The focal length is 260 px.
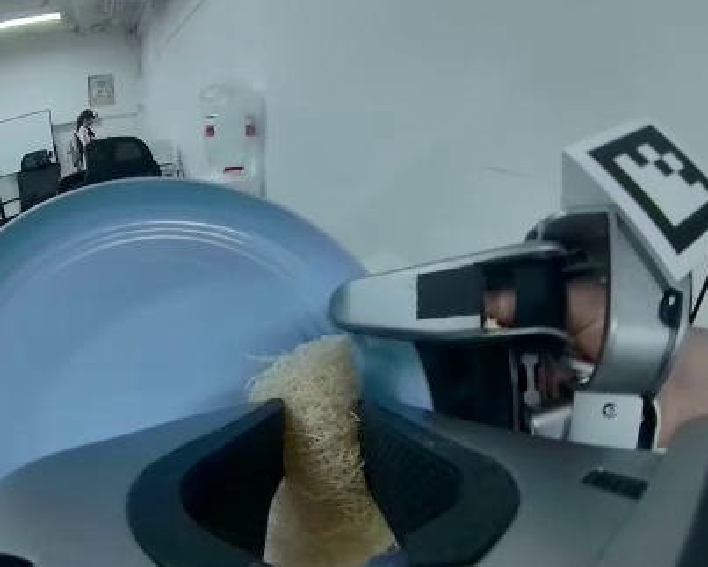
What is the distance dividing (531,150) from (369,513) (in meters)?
0.733

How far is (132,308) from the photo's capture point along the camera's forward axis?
116 millimetres

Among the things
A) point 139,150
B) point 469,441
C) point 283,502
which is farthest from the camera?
point 139,150

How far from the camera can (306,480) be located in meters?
0.095

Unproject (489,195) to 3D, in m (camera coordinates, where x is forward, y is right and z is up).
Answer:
(0.647, 0.355, 0.224)

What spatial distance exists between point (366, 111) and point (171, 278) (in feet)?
2.912

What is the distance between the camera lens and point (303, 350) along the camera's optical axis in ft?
0.358

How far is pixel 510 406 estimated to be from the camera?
133 mm

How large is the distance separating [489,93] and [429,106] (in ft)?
0.554

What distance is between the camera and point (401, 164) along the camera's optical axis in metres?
0.782

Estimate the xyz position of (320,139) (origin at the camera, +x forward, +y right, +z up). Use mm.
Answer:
(958, -120, 569)

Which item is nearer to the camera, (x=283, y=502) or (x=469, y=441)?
(x=469, y=441)

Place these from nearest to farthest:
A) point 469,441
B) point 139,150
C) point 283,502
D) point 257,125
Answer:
point 469,441 → point 283,502 → point 139,150 → point 257,125

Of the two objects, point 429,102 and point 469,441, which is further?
point 429,102

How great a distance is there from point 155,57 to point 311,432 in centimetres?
420.2

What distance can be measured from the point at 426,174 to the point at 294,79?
734mm

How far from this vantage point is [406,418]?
0.281 feet

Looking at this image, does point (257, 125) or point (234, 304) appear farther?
point (257, 125)

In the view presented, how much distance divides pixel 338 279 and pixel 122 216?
129 mm

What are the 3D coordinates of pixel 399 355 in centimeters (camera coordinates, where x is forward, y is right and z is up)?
(14.3, 2.5, -3.9)

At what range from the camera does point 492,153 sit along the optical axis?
0.603 metres

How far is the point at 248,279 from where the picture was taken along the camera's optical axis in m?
0.145

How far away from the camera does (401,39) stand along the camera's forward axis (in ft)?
2.029
